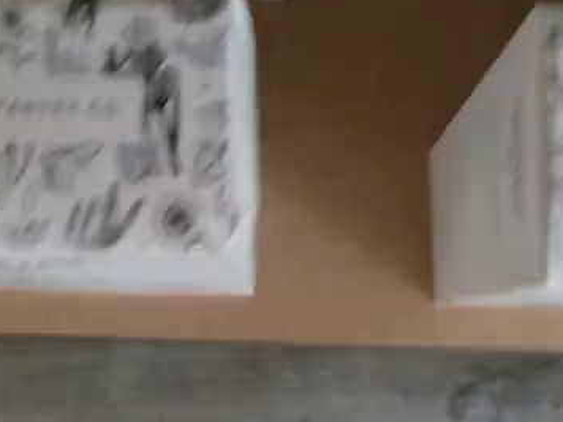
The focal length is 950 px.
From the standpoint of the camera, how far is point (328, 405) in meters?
0.46

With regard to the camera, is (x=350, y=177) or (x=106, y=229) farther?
(x=350, y=177)

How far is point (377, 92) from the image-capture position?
1.343 ft

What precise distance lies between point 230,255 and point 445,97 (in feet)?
0.68

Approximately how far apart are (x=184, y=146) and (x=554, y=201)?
0.275 ft

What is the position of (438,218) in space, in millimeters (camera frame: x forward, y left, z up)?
(381, -63, -3)

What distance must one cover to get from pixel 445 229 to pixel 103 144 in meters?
0.18

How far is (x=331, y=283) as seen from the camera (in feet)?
1.31

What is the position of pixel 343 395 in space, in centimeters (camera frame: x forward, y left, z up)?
(46.0, -3.1, -9.0)

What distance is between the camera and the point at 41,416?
18.04 inches

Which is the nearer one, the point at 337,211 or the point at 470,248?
the point at 470,248

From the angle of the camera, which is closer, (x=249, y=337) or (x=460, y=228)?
(x=460, y=228)

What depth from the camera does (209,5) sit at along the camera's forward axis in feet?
0.72

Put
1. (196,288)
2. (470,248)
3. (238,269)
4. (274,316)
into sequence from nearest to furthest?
(238,269), (470,248), (196,288), (274,316)

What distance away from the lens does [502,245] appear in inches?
10.30

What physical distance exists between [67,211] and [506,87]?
0.12m

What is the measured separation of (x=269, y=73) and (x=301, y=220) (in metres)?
0.06

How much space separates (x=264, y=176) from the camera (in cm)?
40.4

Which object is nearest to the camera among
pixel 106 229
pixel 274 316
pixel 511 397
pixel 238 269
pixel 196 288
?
pixel 106 229

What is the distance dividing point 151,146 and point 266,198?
18.8 cm

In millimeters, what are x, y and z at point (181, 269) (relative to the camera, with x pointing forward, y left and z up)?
(262, 28, -16)

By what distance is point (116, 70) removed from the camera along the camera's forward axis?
8.58 inches

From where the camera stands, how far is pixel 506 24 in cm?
41.3
